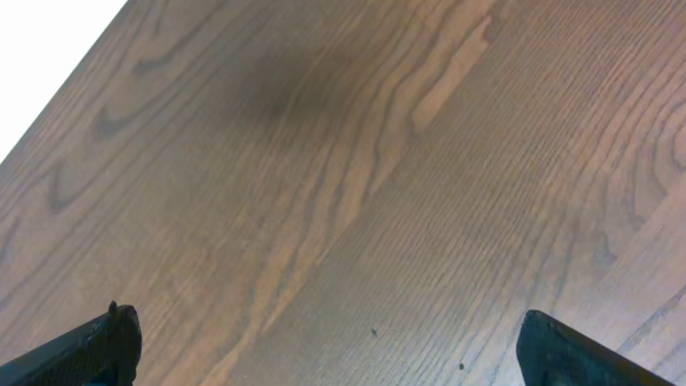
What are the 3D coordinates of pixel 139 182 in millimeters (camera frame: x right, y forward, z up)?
(-205, 378, 11)

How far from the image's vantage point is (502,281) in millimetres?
310

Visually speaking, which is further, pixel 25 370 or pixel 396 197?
pixel 396 197

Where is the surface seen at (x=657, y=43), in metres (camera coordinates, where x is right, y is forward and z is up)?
(0.256, 0.322, 0.122)

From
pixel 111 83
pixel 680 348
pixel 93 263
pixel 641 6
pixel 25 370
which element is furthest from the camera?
pixel 111 83

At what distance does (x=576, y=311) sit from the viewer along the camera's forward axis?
11.74 inches

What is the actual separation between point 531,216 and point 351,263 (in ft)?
0.501

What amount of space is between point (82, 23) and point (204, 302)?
31.9 cm

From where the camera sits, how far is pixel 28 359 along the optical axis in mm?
63

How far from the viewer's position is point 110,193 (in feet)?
1.250

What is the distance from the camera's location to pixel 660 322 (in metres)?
0.289

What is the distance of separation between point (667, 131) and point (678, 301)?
13.1 cm

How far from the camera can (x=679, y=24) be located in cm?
32.3

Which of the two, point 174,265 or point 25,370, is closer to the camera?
point 25,370

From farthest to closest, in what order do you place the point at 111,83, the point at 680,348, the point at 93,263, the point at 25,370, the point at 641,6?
1. the point at 111,83
2. the point at 93,263
3. the point at 641,6
4. the point at 680,348
5. the point at 25,370

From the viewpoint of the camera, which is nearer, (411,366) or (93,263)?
(411,366)

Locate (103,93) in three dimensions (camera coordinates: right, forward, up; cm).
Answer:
(-25.9, 40.3, 10.7)

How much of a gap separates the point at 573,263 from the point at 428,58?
0.211 meters

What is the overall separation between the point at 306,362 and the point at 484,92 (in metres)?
0.279

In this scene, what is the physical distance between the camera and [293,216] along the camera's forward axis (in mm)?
346

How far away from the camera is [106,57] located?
1.347 feet

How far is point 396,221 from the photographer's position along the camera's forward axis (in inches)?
13.03

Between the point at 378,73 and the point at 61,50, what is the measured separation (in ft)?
1.089
